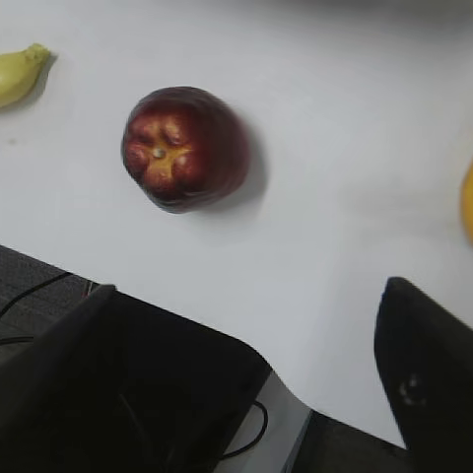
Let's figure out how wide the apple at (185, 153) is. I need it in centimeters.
7
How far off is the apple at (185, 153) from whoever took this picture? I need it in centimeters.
25
